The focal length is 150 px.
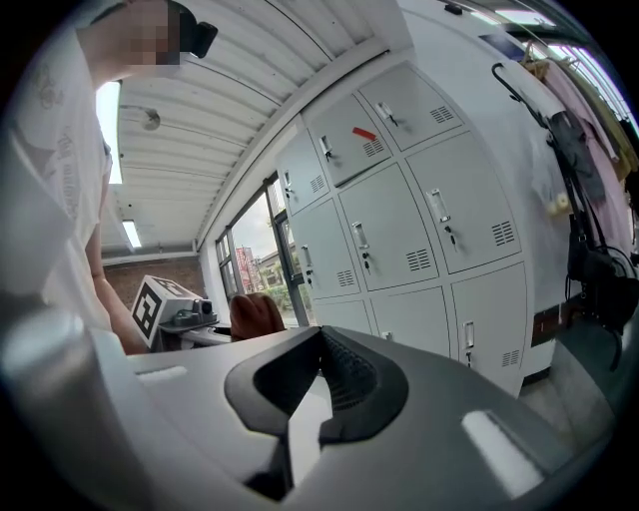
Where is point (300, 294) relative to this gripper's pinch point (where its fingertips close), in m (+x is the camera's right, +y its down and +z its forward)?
(-0.270, 0.493, 1.813)

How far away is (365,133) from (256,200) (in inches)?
87.80

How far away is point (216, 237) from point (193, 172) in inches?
81.07

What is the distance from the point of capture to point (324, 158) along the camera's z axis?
0.625 m

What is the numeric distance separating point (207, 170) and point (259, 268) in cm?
173.0

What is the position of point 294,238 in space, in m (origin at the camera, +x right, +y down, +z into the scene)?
(-0.143, -0.080, 0.781)

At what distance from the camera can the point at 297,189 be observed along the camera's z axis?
74.3 centimetres

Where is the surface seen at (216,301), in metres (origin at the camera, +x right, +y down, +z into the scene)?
(-2.626, 1.220, 3.234)

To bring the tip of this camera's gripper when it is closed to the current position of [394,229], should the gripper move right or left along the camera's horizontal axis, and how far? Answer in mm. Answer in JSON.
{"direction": "right", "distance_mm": 262}

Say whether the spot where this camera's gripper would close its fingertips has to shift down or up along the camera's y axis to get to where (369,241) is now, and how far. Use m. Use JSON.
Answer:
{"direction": "up", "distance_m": 0.099}

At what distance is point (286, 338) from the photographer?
86 millimetres

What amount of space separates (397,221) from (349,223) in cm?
18.5

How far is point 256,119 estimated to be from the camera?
128.9cm

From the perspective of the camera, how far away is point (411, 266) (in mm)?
467

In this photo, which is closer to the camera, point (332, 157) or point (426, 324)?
point (426, 324)

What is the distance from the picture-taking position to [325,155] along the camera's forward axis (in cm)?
57.4

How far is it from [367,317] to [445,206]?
49.8 cm

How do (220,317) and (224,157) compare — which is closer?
(224,157)

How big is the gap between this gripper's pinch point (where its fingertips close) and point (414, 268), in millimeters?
479

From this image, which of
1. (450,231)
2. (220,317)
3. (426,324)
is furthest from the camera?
(220,317)

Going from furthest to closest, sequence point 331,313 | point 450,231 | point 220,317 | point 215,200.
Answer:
1. point 220,317
2. point 215,200
3. point 331,313
4. point 450,231

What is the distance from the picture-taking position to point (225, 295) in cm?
340.1

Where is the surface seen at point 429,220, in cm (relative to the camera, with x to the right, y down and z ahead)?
(34.8, -10.7, 41.9)

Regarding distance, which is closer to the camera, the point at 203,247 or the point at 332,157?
the point at 332,157

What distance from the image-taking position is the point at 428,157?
39.0 cm

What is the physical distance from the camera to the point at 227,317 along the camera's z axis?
329.9 centimetres

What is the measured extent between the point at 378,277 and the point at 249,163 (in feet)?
6.831
